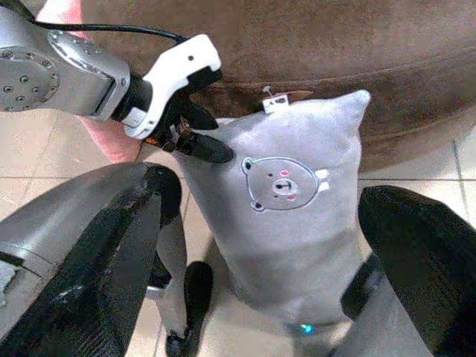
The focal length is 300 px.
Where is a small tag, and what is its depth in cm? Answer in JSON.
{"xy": [277, 103], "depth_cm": 30.1}
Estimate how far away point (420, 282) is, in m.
0.072
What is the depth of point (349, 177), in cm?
33.3
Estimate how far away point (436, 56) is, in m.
0.311
